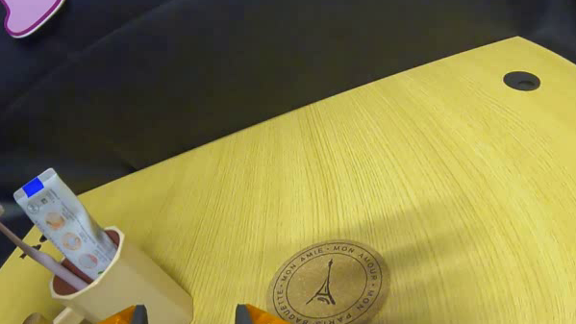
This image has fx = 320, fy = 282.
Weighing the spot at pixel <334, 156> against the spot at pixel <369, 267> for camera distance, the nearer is the spot at pixel <369, 267>.
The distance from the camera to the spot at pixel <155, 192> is 411 mm.
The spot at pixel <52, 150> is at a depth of 428 mm.
